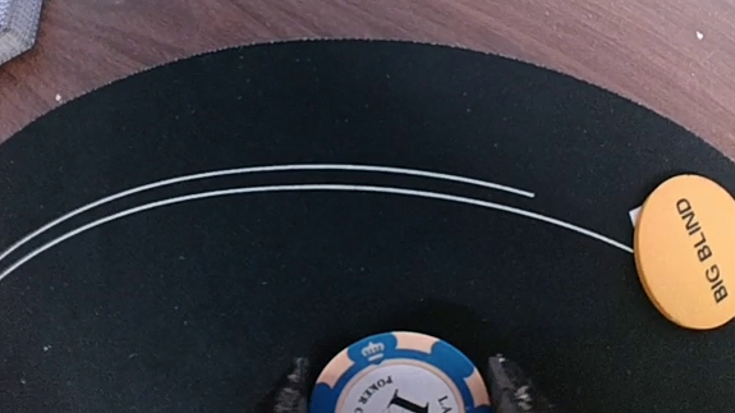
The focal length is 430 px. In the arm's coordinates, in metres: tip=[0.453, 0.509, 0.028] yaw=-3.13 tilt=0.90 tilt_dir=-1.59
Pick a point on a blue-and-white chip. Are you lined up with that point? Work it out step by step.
Blue-and-white chip: at (398, 397)
Where the gripper would land if lowered straight down: (401, 383)
Offset right in the image: about -0.001 m
Offset up in the image: about -0.003 m
Image right, in the arm's axes = (cos(yaw), sin(yaw)) = (cos(-3.13), sin(-3.13)) = (-1.000, -0.012)
Image up, in the arm's axes = (-sin(yaw), cos(yaw)) = (0.012, -1.000)
Move = offset right * image right + offset up * image up = -0.001 * (-1.000, -0.012) + (-0.003) * (0.012, -1.000) = (0.001, 0.003) m
Goal = tip + move = (0.453, 0.509) + (0.001, 0.003) = (0.454, 0.512) m
Distance to move = sqrt(0.001^2 + 0.003^2) = 0.003 m
Lined up (within 0.02 m)? 0.003 < 0.02, so yes
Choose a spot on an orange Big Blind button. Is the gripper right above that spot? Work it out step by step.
Orange Big Blind button: at (693, 244)
Where the gripper would land if lowered straight down: (401, 383)
Offset right in the image: about 0.088 m
Offset up in the image: about 0.029 m
Image right, in the arm's axes = (cos(yaw), sin(yaw)) = (cos(-3.13), sin(-3.13)) = (-1.000, -0.012)
Image up, in the arm's axes = (-sin(yaw), cos(yaw)) = (0.012, -1.000)
Move = offset right * image right + offset up * image up = 0.088 * (-1.000, -0.012) + 0.029 * (0.012, -1.000) = (-0.088, -0.030) m
Goal = tip + move = (0.453, 0.509) + (-0.088, -0.030) = (0.365, 0.479) m
Distance to move = sqrt((-0.088)^2 + (-0.030)^2) = 0.093 m
Lined up (within 0.02 m)? 0.093 >= 0.02, so no
